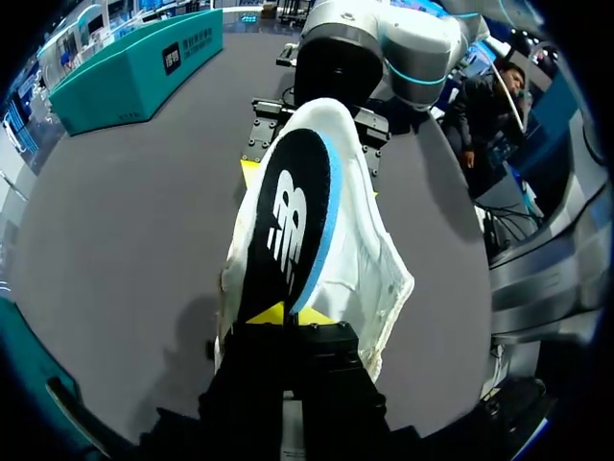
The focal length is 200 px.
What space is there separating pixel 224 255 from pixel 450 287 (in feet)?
0.916

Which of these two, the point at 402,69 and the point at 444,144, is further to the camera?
the point at 444,144

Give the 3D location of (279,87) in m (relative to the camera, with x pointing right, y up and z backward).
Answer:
(-0.038, 0.258, -0.303)

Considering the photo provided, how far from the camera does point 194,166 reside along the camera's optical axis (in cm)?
21.0

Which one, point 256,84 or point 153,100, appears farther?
point 256,84

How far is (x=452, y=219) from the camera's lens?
0.846 ft

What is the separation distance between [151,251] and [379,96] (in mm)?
502

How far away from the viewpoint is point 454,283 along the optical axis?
213 millimetres

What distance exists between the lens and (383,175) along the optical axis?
0.845 feet

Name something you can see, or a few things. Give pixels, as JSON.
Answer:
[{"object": "insole", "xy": [288, 221]}]

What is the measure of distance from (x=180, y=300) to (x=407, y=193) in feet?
0.984

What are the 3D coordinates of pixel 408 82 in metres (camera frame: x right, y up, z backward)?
(0.164, 0.225, -0.216)

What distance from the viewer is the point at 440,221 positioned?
24.9 centimetres

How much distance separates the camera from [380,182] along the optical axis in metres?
0.251

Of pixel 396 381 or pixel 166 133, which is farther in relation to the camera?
pixel 166 133

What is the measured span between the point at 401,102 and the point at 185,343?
0.590m

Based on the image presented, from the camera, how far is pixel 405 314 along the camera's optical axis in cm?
18.7

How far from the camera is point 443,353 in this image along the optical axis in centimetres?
17.2
